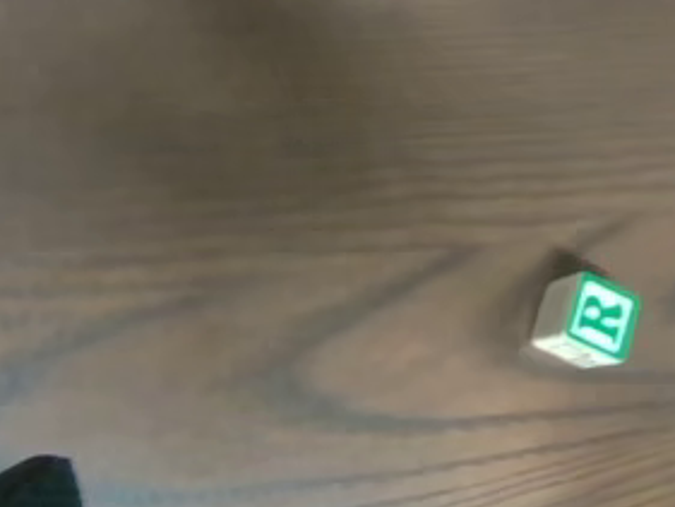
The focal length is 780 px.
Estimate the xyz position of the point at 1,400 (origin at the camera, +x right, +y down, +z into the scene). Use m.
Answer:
(-0.114, 0.050, 0.284)

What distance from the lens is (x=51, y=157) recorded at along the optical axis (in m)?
0.302

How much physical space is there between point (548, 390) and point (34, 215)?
21.5cm

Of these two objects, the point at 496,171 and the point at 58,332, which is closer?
the point at 58,332

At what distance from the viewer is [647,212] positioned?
1.170 feet

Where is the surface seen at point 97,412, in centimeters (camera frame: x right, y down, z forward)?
(-8.4, 5.6, 29.0)

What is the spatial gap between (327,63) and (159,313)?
0.409 ft

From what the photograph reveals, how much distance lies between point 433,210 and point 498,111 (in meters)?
0.058

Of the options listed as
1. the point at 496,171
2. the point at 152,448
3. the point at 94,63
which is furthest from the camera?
the point at 496,171

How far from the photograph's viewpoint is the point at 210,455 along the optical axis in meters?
0.296

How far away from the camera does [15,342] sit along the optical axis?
0.288 meters

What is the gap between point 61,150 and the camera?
30.3 centimetres

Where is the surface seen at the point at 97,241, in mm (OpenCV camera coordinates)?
(-87, -5, 300)

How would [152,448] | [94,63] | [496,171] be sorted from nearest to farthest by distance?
1. [152,448]
2. [94,63]
3. [496,171]

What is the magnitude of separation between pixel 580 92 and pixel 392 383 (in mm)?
165

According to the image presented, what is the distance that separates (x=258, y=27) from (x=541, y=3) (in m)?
0.138

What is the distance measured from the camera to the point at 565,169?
1.152 ft

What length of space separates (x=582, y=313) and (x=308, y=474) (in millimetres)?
123

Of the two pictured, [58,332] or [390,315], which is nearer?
[58,332]

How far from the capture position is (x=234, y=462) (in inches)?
11.69

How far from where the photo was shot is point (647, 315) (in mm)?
347

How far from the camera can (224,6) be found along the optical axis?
1.075ft

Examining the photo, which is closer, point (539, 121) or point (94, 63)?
point (94, 63)
